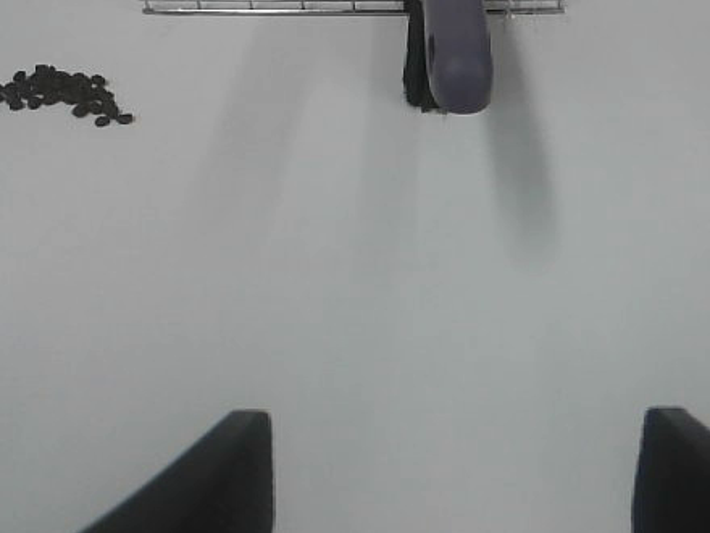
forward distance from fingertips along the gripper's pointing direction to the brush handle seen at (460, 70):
243 mm.
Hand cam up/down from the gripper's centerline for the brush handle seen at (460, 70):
Up.
